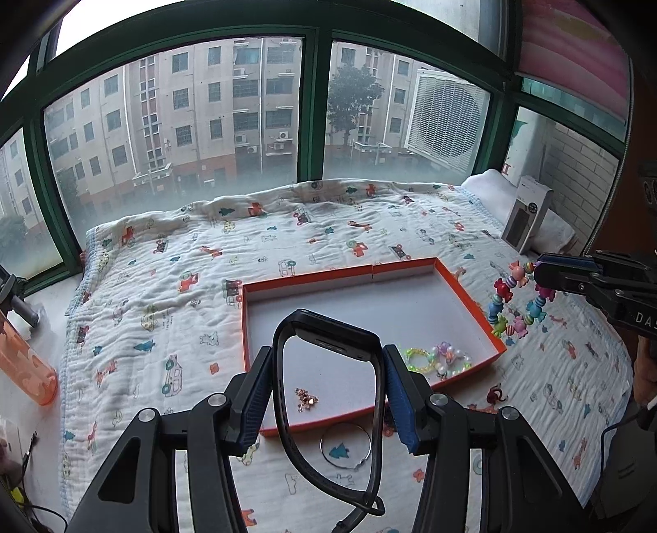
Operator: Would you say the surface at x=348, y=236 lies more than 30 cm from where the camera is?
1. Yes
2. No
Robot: 1. Yes
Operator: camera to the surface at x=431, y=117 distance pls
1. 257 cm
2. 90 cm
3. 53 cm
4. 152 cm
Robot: 3. 53 cm
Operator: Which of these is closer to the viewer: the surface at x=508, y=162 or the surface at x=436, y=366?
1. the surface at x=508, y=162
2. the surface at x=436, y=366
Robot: 2. the surface at x=436, y=366
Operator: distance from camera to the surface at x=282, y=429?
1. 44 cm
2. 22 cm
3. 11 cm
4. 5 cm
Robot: 3. 11 cm
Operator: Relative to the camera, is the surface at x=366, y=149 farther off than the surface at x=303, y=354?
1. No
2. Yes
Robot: 2. Yes
